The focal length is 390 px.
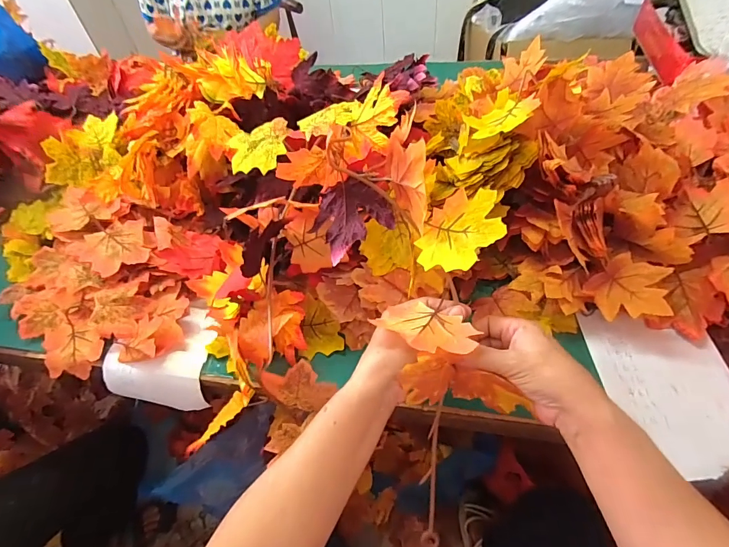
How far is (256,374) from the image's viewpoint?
426 mm

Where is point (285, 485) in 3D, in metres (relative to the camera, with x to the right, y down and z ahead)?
(-0.062, 0.167, 0.303)

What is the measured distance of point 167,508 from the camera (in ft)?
3.450

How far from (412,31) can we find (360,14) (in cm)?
28.6

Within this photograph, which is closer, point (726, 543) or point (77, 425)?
point (726, 543)

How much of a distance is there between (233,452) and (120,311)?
0.448 meters

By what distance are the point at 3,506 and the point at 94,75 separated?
94.0cm

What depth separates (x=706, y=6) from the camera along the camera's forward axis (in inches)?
33.43

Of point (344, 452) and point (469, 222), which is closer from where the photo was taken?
point (344, 452)

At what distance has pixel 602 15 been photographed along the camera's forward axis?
3.930ft

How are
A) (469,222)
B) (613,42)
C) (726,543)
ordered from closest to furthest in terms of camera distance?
(726,543), (469,222), (613,42)

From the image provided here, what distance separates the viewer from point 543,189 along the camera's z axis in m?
0.482

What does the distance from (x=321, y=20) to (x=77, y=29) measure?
135.8 cm

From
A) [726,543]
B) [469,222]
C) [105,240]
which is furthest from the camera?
[105,240]

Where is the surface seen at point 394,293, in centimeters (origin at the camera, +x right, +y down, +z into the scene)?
(3.6, 2.5, 47.0)

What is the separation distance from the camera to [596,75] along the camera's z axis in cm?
64.2

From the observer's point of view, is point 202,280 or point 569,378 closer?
point 569,378

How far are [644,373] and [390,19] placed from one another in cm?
214.3

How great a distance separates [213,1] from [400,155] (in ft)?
4.613

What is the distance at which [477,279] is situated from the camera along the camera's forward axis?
536 millimetres

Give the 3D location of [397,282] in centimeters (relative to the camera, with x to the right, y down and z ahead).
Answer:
(4.1, 1.1, 48.0)

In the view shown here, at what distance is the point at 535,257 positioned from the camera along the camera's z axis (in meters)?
0.517

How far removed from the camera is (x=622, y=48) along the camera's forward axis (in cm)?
123.4
